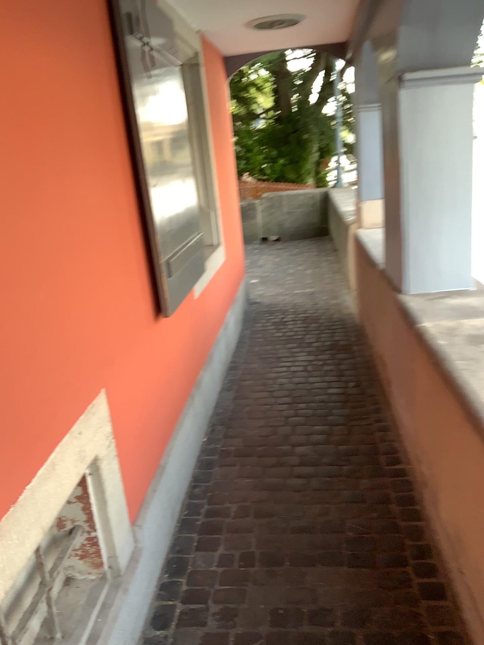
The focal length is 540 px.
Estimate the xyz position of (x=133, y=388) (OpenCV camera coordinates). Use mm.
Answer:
(-377, 233, 1857)

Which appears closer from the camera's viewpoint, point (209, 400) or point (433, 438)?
point (433, 438)

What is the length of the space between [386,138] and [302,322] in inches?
84.7

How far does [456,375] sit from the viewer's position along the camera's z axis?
1.63 metres

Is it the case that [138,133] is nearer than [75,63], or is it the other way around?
[75,63]

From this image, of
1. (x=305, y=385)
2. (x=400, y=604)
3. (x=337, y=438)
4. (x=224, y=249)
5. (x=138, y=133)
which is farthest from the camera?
(x=224, y=249)

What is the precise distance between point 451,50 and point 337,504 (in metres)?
1.87

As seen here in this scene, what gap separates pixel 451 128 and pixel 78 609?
2.23 metres

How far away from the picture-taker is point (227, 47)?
404 cm

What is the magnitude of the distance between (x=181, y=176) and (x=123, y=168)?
2.38ft

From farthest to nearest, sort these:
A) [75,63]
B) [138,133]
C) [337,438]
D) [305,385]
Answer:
[305,385] > [337,438] > [138,133] > [75,63]

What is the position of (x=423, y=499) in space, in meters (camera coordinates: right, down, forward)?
(0.71, 0.70, 2.11)

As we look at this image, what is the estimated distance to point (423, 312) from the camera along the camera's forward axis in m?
2.23

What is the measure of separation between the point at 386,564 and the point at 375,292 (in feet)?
5.55

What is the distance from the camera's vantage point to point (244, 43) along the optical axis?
13.1ft

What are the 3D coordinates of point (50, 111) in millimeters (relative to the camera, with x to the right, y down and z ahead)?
(-489, -533, 1366)

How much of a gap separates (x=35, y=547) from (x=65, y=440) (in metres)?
0.24

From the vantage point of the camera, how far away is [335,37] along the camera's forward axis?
4.05 meters

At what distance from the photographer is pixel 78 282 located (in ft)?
4.80

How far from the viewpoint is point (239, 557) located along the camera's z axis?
1.98m

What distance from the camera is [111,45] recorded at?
1.84 meters

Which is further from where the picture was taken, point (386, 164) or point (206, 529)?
point (386, 164)

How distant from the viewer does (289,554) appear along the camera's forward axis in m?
1.96
